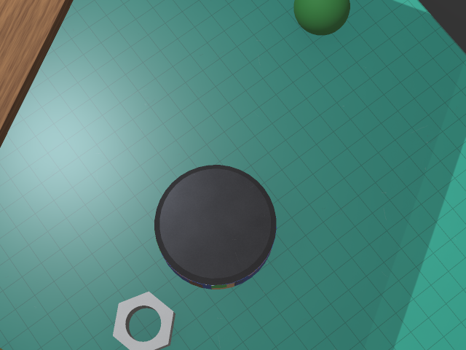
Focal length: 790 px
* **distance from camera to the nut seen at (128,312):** 21.3 inches
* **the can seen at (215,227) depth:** 21.3 inches
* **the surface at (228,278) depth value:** 21.0 inches
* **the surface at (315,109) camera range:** 23.6 inches
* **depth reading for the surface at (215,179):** 21.7 inches
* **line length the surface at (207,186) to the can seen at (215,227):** 1.2 inches
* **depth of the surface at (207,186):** 21.6 inches
